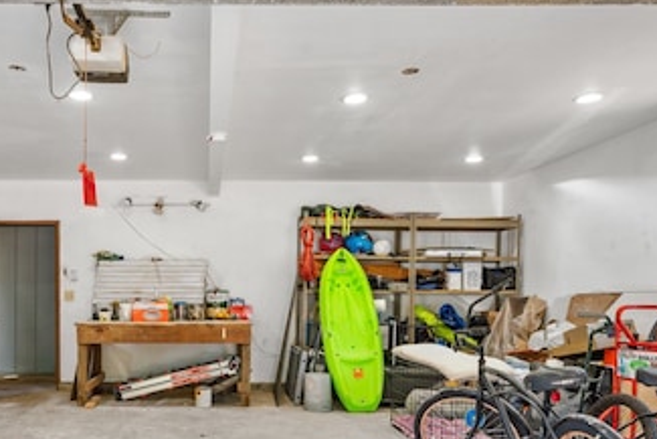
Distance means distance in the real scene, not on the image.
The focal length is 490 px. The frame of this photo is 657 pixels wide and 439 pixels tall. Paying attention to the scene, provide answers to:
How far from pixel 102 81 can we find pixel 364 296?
3.62 metres

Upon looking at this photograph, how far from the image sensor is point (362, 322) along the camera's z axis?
17.8ft

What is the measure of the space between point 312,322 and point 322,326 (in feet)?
1.55

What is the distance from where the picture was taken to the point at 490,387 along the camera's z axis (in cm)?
317

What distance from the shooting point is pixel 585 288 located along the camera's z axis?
5.35 metres

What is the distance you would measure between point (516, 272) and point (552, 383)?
3.85 metres

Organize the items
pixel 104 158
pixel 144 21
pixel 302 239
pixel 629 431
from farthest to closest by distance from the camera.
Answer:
1. pixel 302 239
2. pixel 104 158
3. pixel 629 431
4. pixel 144 21

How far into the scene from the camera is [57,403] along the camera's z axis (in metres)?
4.57

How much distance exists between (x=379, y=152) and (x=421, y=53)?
7.16ft

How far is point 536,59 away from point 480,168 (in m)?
2.89

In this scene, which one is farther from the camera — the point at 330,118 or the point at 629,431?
the point at 330,118

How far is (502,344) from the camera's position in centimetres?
563

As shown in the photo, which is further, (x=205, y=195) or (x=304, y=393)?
(x=205, y=195)

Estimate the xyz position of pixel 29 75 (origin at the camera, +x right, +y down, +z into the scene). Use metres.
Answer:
(-1.95, -0.94, 2.98)

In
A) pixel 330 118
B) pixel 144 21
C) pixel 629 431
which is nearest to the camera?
pixel 144 21

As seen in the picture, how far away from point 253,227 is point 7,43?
12.6 feet

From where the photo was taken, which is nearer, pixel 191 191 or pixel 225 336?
pixel 225 336

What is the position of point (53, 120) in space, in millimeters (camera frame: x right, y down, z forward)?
(-2259, -819, 3764)

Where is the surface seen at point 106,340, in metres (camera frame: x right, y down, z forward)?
(-2.32, 1.26, 4.61)

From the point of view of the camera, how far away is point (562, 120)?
15.1 feet

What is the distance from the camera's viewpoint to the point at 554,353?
4.56m

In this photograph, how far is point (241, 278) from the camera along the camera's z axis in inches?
238

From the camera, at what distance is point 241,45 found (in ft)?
9.27
